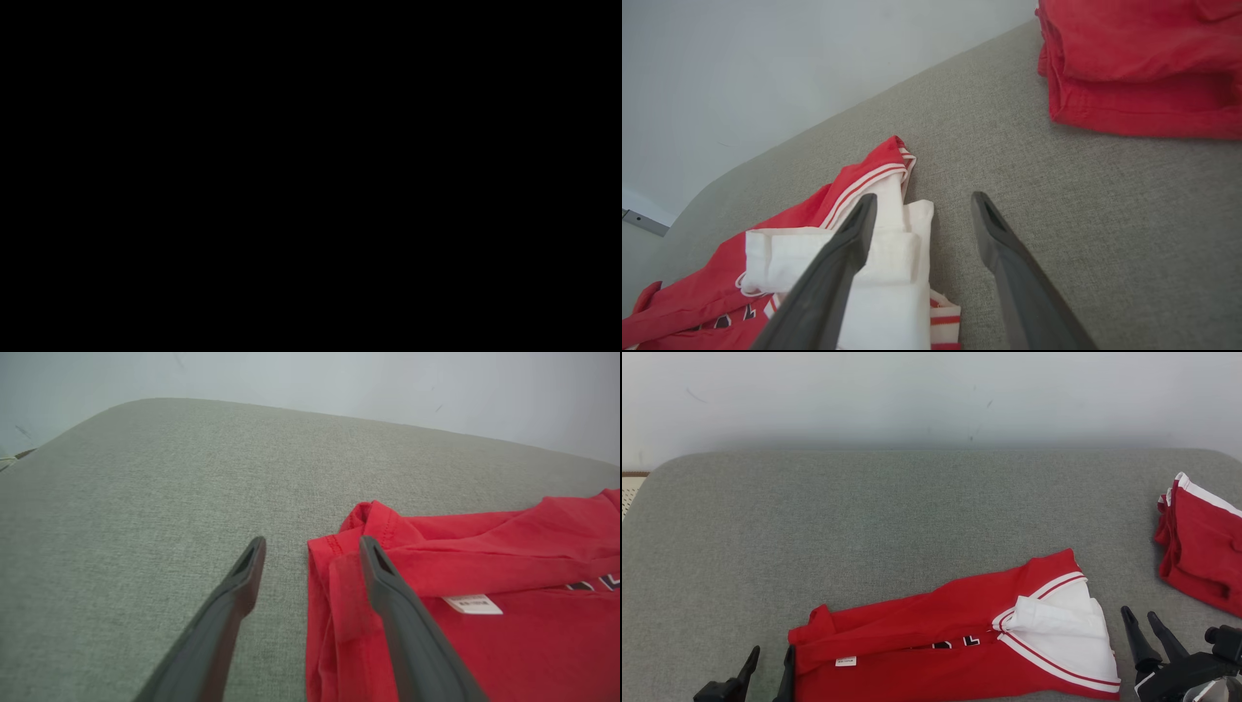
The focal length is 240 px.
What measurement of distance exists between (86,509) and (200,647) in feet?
0.559

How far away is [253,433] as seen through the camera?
261mm

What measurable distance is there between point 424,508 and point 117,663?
0.219 meters

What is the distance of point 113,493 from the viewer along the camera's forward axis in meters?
0.174

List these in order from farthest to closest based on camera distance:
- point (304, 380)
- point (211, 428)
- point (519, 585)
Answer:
point (304, 380) → point (211, 428) → point (519, 585)

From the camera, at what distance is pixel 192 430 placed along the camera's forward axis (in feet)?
0.843

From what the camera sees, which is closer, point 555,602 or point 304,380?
point 555,602

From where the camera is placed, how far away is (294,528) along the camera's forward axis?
6.51 inches

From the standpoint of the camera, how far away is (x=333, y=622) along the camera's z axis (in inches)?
4.47

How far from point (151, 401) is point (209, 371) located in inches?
7.01

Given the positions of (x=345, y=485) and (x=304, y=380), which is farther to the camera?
(x=304, y=380)

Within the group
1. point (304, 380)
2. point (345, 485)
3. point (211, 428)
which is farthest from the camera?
point (304, 380)

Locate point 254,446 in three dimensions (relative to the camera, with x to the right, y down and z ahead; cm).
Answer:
(-5.2, -7.5, 23.7)

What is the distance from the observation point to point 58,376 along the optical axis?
1.490 feet

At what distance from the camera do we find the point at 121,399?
48.9 cm

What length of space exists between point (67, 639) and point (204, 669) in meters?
0.109

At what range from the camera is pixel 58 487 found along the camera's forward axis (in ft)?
0.585

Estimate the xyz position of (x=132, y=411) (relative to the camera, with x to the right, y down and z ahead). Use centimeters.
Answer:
(-22.9, -14.5, 30.1)

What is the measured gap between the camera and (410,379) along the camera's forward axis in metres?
0.476

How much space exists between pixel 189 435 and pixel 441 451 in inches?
11.35

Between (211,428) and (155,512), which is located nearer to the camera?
(155,512)

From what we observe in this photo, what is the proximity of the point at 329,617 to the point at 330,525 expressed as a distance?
67 millimetres

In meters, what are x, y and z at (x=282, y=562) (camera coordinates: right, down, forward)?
(-0.015, 0.025, 0.147)
